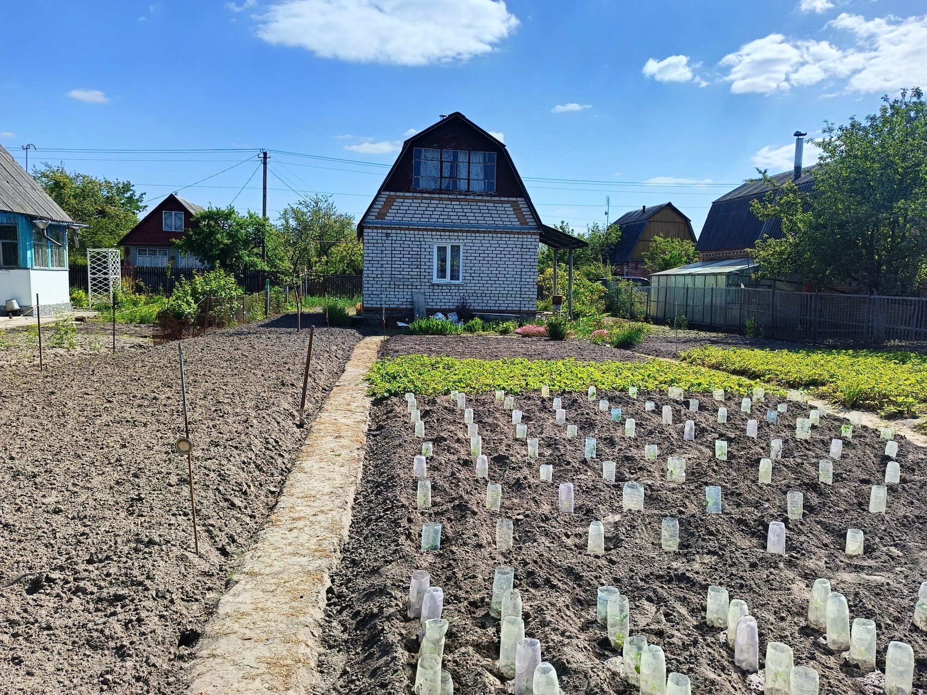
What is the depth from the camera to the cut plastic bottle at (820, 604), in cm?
340.2
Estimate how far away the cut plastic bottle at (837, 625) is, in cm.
323.4
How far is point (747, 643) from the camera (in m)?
3.068
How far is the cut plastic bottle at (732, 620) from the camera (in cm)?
324.0
